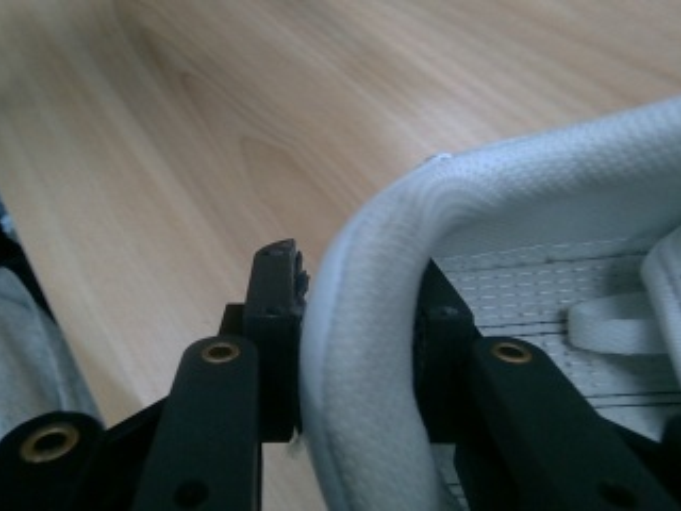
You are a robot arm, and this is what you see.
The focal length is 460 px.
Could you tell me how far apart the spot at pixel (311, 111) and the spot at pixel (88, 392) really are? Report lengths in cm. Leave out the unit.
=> 16.5
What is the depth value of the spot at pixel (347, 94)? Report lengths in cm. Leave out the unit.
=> 20.6
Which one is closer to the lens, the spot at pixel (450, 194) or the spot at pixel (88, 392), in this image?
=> spot at pixel (450, 194)
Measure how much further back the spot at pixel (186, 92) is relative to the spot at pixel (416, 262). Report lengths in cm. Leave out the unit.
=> 14.8
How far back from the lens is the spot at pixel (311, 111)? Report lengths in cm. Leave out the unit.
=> 20.9
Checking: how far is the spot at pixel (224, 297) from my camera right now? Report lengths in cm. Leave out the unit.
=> 19.5
